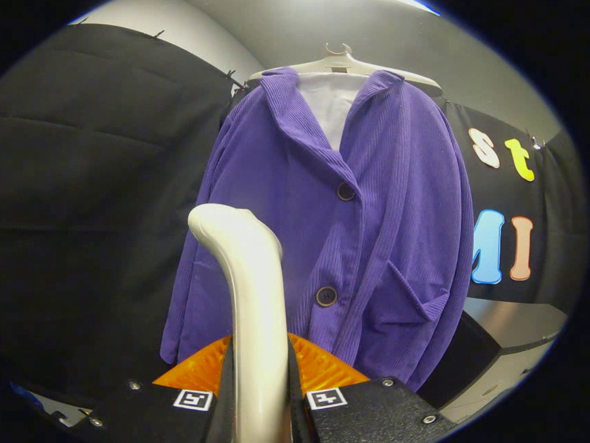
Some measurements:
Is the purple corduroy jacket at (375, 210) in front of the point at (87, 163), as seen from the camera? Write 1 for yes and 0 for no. 1
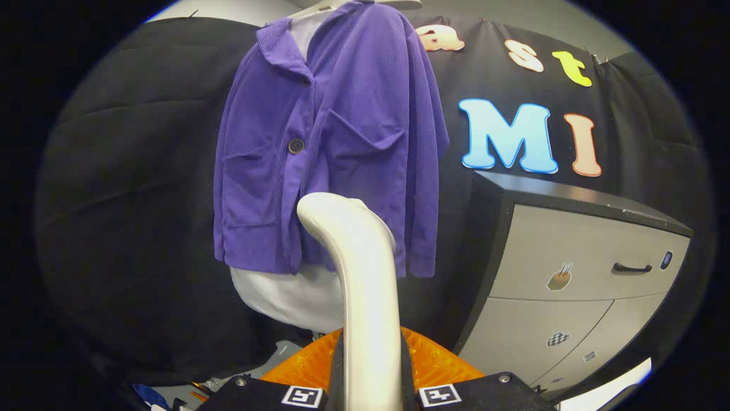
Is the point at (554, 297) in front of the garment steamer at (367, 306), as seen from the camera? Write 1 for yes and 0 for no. 0
